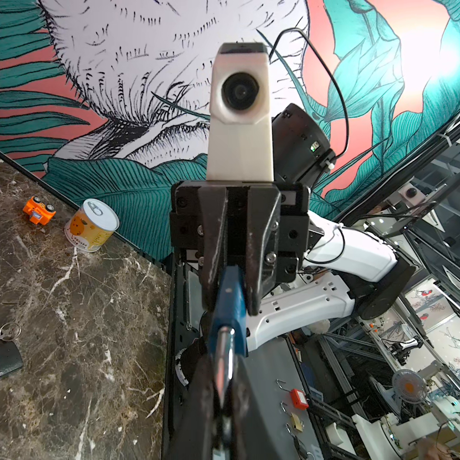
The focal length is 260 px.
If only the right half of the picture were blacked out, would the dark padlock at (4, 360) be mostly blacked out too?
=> no
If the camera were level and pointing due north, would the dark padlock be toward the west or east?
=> west
